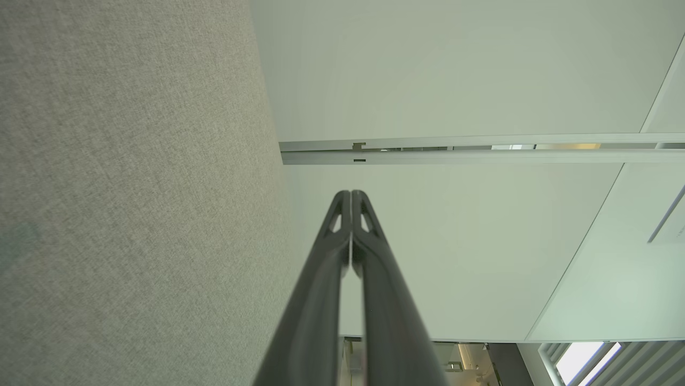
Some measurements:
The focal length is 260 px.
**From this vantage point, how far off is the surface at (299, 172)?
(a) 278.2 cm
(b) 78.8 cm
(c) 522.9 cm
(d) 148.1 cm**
b

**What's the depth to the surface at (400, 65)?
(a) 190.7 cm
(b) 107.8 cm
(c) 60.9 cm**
c

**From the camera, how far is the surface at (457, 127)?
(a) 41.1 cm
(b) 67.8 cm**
b

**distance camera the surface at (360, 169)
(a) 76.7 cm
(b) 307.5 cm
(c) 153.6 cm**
a

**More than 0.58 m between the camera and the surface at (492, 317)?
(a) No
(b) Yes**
b

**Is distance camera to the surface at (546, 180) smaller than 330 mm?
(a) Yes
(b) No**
b

